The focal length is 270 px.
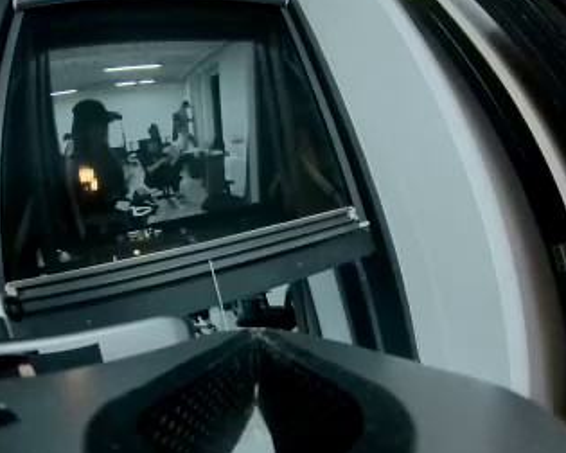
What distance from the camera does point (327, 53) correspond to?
0.718 meters

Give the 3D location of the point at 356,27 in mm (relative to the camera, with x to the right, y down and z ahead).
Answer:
(207, -517, 603)

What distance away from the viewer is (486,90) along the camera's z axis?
45.3cm

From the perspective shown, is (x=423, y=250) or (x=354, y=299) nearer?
(x=423, y=250)

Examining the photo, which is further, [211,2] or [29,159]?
[211,2]

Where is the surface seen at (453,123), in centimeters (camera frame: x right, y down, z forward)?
(35.8, -20.5, 49.7)

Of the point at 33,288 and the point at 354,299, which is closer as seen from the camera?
the point at 33,288

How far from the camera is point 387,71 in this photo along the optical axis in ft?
1.894

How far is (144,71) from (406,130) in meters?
0.681

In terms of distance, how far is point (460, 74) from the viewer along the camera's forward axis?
484mm

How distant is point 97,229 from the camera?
19.54 inches

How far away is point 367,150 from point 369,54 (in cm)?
24.8

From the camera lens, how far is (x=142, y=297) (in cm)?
47.4

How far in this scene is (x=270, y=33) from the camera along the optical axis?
765 mm

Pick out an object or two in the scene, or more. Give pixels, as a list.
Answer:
- thin cord [214,284]

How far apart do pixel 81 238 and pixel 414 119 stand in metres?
0.768

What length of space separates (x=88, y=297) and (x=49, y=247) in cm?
14.6

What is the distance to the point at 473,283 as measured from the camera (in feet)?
1.723
